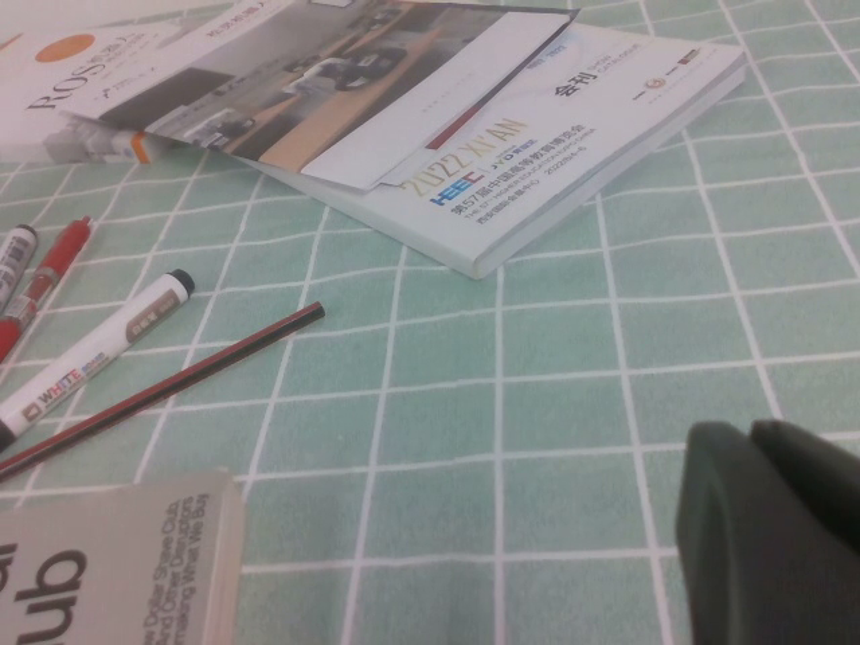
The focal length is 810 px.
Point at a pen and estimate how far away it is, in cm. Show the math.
Pixel: (46, 390)
Edges: (78, 342), (100, 369)
Span in pixels = √((100 - 78)² + (369 - 342)²) = 35 px
Real span ≈ 1.7 cm
Distance from the camera = focal length × real span / span in pixels = 810 × 1.7 / 35 = 39.3 cm
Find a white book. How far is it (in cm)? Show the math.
Pixel: (605, 94)
Edges: (363, 221), (743, 57)
Span in pixels = √((743 - 363)² + (221 - 57)²) = 414 px
Real span ≈ 23.4 cm
Distance from the camera = focal length × real span / span in pixels = 810 × 23.4 / 414 = 45.8 cm
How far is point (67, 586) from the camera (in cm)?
26.2
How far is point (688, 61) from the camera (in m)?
0.47
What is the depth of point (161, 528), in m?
0.27
